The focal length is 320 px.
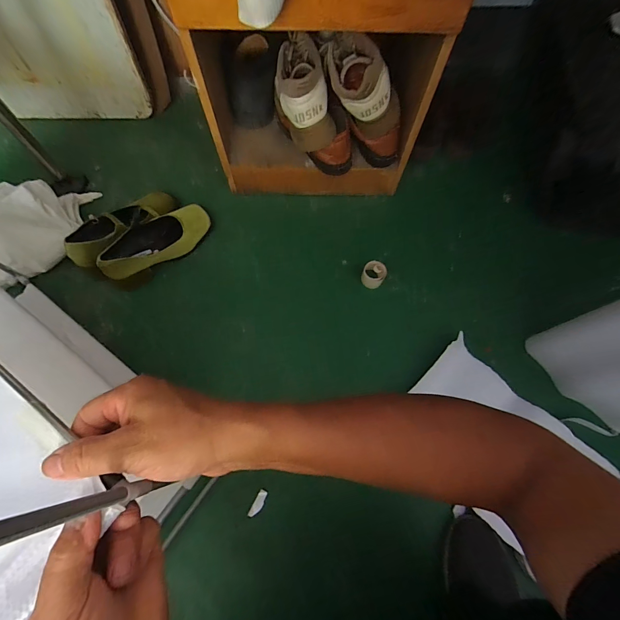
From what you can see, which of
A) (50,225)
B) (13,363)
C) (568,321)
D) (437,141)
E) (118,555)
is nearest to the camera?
(118,555)

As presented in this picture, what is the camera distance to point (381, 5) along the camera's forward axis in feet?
1.321

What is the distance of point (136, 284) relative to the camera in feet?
2.253

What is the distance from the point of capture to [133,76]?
2.472 feet

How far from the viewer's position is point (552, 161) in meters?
0.611

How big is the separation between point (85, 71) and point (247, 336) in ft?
2.476

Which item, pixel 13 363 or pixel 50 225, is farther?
pixel 50 225

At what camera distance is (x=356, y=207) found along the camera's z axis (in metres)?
0.755

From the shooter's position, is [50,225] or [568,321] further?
[568,321]

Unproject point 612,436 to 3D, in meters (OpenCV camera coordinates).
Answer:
(0.547, 0.229, 0.573)

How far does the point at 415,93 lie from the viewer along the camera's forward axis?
54.3 centimetres

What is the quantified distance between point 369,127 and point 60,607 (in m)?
0.736

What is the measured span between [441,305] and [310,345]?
11.80 inches

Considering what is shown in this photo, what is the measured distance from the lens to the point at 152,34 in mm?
755

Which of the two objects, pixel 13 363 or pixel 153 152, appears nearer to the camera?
pixel 13 363

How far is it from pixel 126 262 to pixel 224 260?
188 mm

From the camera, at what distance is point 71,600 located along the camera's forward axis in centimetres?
18.4

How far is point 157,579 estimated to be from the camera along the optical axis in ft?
0.771

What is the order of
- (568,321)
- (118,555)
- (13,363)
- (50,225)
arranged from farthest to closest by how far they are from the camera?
(568,321) > (50,225) > (13,363) > (118,555)

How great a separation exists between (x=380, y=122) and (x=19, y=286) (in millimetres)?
803

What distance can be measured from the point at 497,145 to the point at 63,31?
995mm

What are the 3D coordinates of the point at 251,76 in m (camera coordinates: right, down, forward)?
(-0.121, -0.480, 0.652)

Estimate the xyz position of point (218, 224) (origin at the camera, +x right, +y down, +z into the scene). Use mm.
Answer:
(-210, -196, 724)
